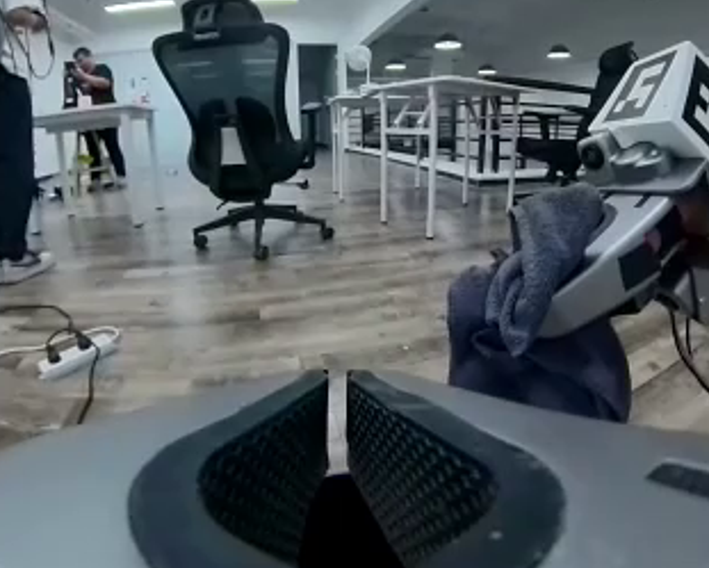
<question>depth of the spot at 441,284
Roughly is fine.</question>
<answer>124 cm</answer>
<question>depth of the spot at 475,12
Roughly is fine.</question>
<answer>391 cm</answer>
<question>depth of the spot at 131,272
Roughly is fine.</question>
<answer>133 cm</answer>
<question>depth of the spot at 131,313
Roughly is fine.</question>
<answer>103 cm</answer>
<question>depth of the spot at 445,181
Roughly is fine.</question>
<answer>308 cm</answer>
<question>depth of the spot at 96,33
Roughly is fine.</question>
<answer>397 cm</answer>
